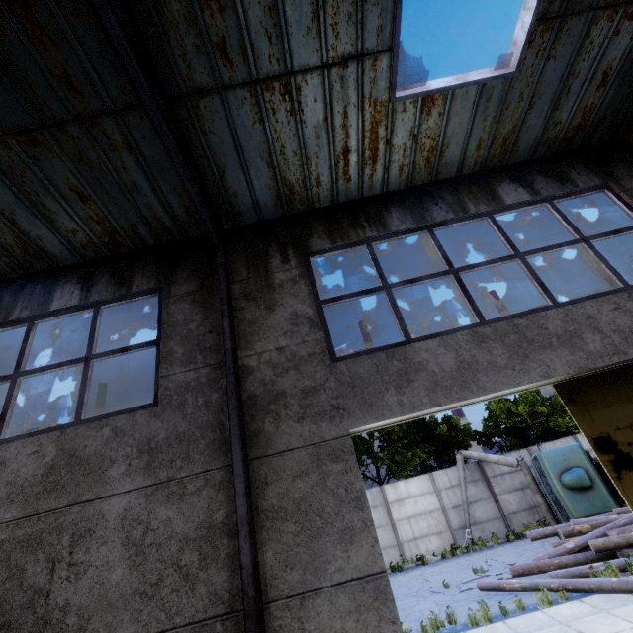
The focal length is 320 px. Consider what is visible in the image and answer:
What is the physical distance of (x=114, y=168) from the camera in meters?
4.71

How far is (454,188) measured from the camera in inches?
231

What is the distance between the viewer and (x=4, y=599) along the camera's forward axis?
131 inches

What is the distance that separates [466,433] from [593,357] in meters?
23.4

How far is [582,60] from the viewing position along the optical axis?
16.1ft

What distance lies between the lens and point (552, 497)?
14961 mm

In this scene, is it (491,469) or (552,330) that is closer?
(552,330)

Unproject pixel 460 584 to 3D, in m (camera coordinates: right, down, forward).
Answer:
(5.13, 9.53, 11.27)

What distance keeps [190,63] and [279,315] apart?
3412 mm

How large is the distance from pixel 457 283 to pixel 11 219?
7.04 metres

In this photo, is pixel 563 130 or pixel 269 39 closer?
pixel 269 39

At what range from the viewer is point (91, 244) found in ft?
18.3

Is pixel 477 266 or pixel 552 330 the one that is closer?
pixel 552 330

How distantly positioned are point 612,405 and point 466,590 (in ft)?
34.5

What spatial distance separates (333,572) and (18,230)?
263 inches

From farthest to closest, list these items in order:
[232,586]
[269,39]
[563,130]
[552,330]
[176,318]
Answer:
[563,130] → [176,318] → [552,330] → [269,39] → [232,586]

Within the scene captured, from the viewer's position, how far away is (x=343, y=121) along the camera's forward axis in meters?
4.86

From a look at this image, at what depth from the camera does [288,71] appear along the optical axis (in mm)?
4238

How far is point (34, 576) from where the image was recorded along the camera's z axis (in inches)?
134

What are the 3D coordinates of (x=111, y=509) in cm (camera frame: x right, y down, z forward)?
(-238, 224, 367)

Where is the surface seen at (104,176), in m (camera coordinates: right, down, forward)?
(-3.20, -2.11, 4.77)

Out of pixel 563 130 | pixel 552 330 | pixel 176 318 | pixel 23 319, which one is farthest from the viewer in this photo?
pixel 563 130

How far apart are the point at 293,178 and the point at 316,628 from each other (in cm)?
585
